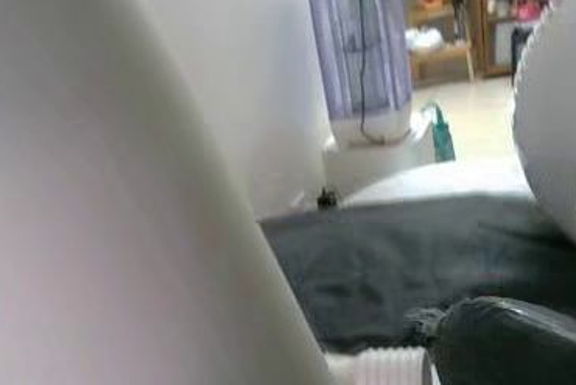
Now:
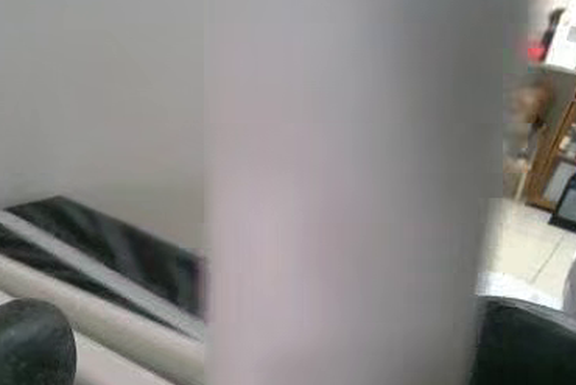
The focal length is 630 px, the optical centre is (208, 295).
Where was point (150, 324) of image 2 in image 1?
hidden
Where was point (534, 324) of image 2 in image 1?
on the gripper
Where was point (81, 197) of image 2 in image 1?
hidden
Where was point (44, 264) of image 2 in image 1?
hidden
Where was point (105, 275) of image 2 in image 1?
hidden
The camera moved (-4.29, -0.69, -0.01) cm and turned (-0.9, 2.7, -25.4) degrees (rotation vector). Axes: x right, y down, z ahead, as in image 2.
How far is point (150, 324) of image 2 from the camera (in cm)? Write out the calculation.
Match in image 1: hidden, so can't triangulate
Depth by eye ≈ 47.0 cm
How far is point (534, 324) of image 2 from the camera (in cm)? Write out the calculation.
Match in image 1: it moves with the camera, so can't triangulate
Depth by eye ≈ 7.8 cm
